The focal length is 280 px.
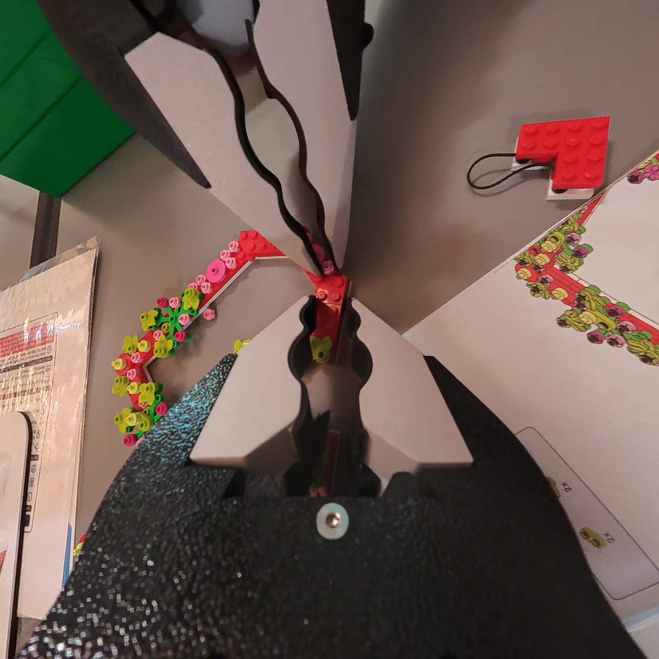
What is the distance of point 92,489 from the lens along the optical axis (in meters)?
0.20

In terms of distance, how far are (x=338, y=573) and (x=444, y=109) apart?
0.21 m

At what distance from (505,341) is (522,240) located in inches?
1.93

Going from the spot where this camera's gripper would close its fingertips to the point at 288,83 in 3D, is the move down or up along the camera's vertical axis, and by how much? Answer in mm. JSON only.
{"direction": "up", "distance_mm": 69}

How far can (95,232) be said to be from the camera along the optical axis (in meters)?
0.27

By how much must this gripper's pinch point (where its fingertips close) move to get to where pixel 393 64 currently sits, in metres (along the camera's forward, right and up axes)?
(0.024, 0.040, 0.154)

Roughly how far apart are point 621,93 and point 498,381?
0.14 m

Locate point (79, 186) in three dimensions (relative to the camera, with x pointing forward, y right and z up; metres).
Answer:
(0.296, -0.269, 0.153)

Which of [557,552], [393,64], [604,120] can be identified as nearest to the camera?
[557,552]

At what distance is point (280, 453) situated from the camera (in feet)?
0.23

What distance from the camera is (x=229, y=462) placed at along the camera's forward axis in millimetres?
63

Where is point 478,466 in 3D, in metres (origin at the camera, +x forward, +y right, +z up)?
(0.063, 0.034, -0.031)

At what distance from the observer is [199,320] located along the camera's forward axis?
0.19 m

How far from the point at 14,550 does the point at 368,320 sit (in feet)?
1.06

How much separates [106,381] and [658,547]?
313mm

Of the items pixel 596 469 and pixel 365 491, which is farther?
pixel 365 491

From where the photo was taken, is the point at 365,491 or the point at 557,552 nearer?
the point at 557,552

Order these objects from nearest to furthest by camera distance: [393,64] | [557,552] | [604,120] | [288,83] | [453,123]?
[557,552], [288,83], [604,120], [453,123], [393,64]

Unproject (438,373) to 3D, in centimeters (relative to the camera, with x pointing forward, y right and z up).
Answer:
(8.8, 3.5, -1.4)

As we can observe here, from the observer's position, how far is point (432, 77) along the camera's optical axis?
0.539ft

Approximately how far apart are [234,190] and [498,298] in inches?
4.91

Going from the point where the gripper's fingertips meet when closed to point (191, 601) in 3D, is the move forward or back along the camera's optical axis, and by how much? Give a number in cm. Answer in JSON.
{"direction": "back", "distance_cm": 11.1}

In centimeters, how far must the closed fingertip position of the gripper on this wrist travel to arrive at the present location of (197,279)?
9.8

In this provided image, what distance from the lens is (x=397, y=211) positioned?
0.512 ft

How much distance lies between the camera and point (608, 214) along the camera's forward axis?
118 mm

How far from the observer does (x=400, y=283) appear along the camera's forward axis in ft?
0.48

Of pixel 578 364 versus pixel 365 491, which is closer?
pixel 578 364
